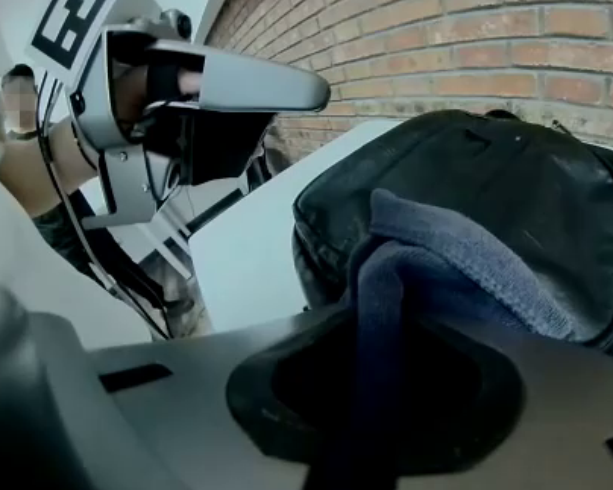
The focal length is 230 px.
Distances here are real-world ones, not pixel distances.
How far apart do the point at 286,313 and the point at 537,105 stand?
0.54m

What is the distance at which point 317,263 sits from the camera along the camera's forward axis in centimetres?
19.1

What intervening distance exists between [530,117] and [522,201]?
35.9 cm

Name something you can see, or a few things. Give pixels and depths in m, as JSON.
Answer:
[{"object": "cloth", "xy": [474, 264], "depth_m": 0.087}]

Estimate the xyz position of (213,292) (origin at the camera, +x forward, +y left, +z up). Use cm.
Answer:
(36.5, 14.2, -7.3)

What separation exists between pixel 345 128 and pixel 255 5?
27.71 inches

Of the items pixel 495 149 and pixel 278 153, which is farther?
pixel 278 153

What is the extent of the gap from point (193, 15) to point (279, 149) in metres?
1.01

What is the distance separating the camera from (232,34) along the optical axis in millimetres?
998

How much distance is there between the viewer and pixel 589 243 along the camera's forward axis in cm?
7.9

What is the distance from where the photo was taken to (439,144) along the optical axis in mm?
186

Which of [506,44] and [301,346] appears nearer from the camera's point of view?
[301,346]

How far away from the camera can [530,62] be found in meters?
0.18

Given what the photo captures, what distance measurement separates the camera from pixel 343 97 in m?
0.65

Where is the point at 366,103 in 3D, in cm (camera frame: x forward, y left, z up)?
(59.3, -16.4, 42.9)

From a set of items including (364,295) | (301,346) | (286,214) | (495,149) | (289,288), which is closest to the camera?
(301,346)

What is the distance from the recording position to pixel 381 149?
226 millimetres

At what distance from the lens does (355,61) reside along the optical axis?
1.662 feet
